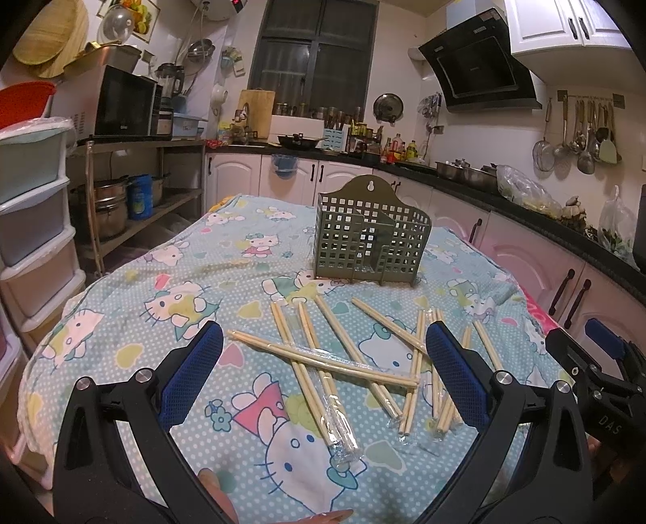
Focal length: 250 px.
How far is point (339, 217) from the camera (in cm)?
34.8
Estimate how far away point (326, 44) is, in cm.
180.5
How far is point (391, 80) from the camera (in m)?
1.911
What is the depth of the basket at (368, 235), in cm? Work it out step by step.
Real span ≈ 17.4 cm
Edge pixels: (369, 280), (377, 176)
Span in the image = sqrt((377 - 369)^2 + (280 - 176)^2) = 104 px
Distance from the camera = focal length * real span / span in the image = 250 * 17.4 / 104 = 41.8 cm
